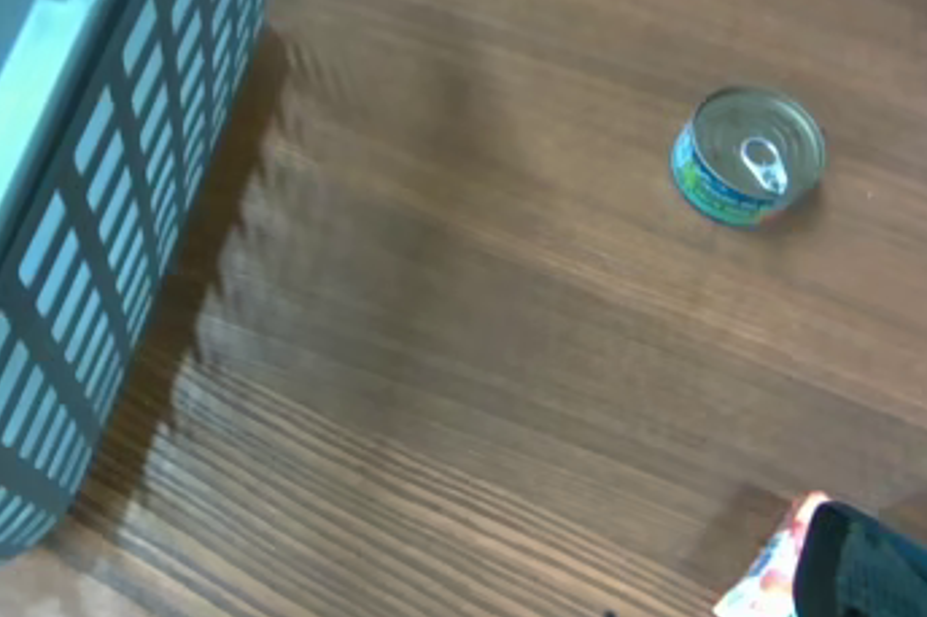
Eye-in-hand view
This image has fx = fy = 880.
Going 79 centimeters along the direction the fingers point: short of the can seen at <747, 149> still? No
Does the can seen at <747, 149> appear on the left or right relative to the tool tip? Right
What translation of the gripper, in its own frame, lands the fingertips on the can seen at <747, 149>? Right by 21.1 centimeters, down by 9.2 centimeters, forward by 38.2 centimeters
